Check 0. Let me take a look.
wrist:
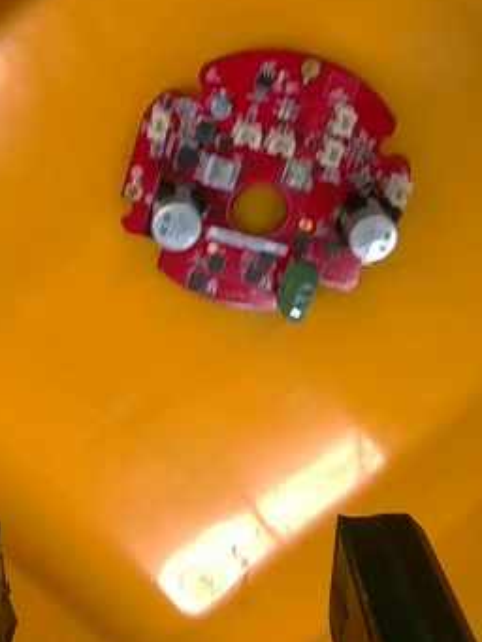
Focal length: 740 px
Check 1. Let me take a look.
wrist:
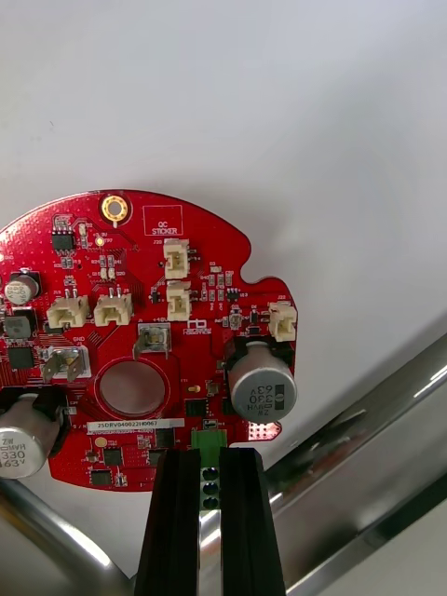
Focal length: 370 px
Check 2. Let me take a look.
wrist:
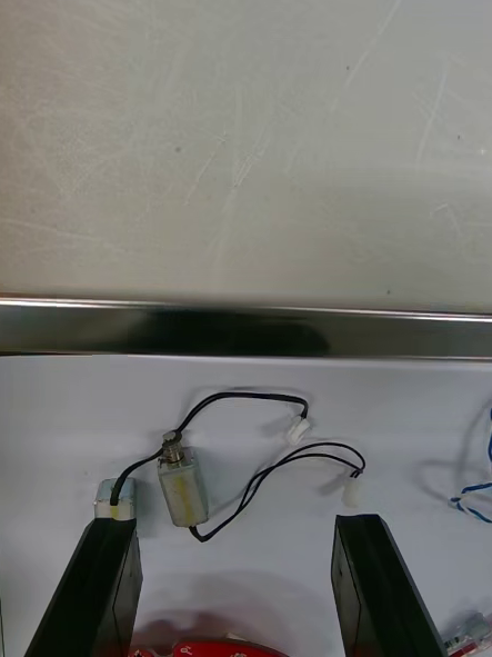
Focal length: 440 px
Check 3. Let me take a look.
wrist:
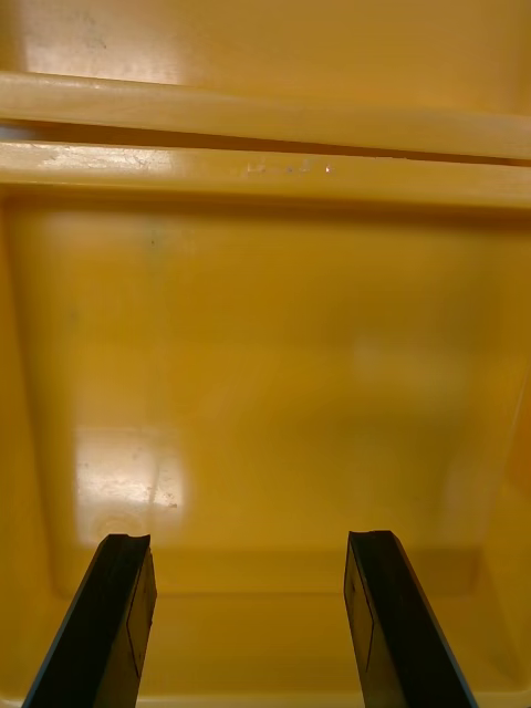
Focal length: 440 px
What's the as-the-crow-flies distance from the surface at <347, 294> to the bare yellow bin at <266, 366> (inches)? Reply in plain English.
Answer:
The bare yellow bin at <266, 366> lies at a distance from the surface at <347, 294> of about 2.4 inches.
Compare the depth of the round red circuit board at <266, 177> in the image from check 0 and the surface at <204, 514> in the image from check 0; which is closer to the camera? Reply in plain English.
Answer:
Between the round red circuit board at <266, 177> in the image from check 0 and the surface at <204, 514> in the image from check 0, the lens is nearest to the round red circuit board at <266, 177> in the image from check 0.
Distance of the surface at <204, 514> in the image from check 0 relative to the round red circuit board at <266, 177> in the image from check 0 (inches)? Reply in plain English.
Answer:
A straight line from the round red circuit board at <266, 177> in the image from check 0 to the surface at <204, 514> in the image from check 0 would be 5.4 inches long.
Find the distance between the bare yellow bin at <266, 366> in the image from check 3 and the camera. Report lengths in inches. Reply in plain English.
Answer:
From the lens, the bare yellow bin at <266, 366> in the image from check 3 is about 10.0 inches away.
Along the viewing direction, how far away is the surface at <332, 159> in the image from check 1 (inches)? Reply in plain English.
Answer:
The surface at <332, 159> in the image from check 1 has a depth from the camera of 4.6 inches.
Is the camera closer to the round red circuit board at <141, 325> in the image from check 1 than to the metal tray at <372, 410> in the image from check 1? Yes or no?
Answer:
yes
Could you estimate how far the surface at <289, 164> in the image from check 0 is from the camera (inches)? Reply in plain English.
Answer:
The camera sees the surface at <289, 164> in the image from check 0 at a depth of 9.3 inches.
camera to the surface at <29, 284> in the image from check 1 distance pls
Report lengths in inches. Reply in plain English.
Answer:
The distance from the camera to the surface at <29, 284> in the image from check 1 is 3.6 inches.
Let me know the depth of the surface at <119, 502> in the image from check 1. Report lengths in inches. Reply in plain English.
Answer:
Relative to the camera, the surface at <119, 502> in the image from check 1 sits at a depth of 5.3 inches.
